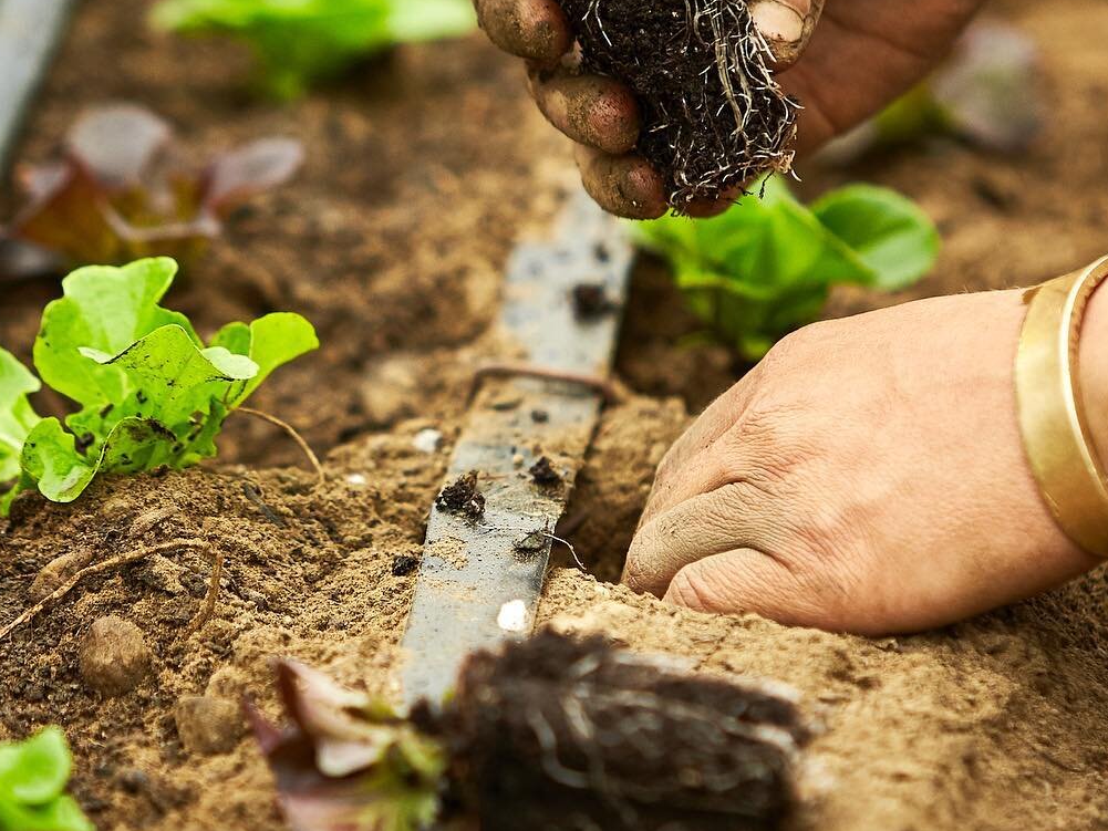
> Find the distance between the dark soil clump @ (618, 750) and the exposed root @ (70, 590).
145 millimetres
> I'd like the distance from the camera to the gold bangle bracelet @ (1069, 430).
572 millimetres
